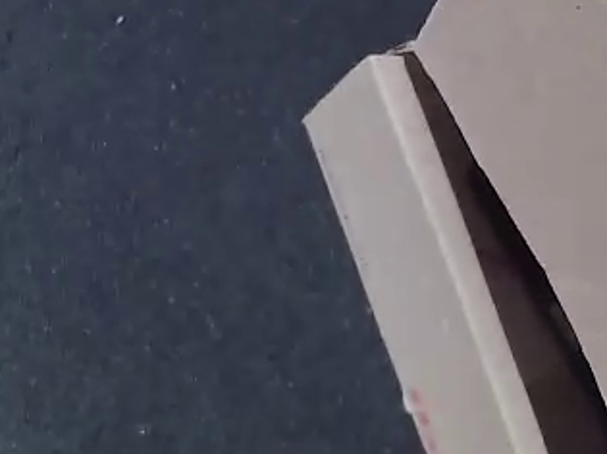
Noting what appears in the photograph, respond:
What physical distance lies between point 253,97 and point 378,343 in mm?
70

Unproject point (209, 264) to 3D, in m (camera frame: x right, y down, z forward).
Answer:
(-0.023, 0.009, 0.265)

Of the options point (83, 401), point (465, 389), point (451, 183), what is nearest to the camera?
point (451, 183)

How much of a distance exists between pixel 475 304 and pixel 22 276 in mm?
125

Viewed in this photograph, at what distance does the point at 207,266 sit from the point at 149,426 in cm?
4.3

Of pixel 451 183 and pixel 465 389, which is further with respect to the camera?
pixel 465 389

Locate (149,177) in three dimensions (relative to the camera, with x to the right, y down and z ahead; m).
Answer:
(-0.038, -0.012, 0.264)

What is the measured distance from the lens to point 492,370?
18.3 centimetres

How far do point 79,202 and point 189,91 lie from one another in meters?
0.04

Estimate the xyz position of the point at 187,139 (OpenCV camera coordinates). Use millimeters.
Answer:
(-29, -22, 266)

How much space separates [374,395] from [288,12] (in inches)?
3.98

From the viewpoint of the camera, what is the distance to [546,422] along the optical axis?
0.27m

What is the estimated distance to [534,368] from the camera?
27.2 centimetres

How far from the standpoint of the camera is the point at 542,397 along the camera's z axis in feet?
0.90

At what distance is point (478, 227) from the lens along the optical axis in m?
0.18

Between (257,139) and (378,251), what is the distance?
4.9 centimetres

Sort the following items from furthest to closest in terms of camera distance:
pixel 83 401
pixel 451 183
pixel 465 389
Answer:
pixel 83 401 > pixel 465 389 > pixel 451 183

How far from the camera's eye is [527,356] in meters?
0.27

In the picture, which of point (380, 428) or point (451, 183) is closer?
point (451, 183)

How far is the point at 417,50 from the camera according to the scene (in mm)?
180

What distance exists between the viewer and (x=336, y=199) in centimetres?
26.5

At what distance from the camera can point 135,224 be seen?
0.26m

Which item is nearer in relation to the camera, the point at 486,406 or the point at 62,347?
the point at 486,406
